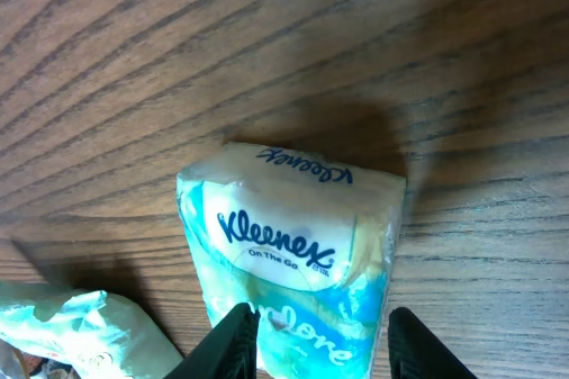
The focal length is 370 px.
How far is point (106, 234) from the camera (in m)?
0.148
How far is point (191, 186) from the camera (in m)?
0.091
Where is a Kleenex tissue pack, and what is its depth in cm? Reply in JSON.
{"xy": [292, 215], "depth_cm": 8.3}
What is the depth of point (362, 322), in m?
0.089
